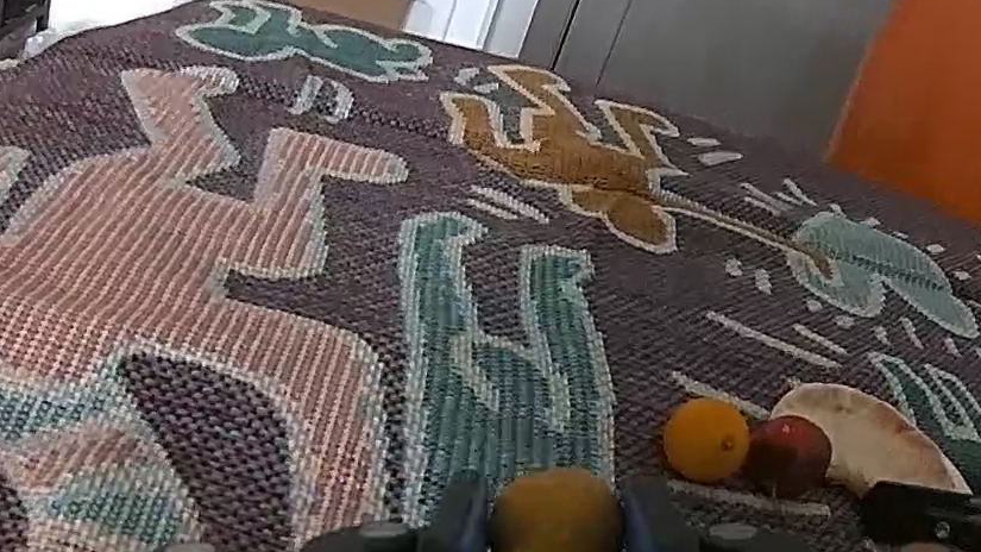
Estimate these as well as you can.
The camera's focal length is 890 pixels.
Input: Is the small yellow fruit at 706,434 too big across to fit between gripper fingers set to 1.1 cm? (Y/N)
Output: Y
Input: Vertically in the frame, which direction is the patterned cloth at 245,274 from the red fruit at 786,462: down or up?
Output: up
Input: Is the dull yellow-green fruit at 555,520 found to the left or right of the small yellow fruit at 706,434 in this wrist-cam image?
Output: left
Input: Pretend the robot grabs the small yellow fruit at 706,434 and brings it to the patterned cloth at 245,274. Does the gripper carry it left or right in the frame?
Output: left
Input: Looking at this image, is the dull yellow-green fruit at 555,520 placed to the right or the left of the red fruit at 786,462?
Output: left
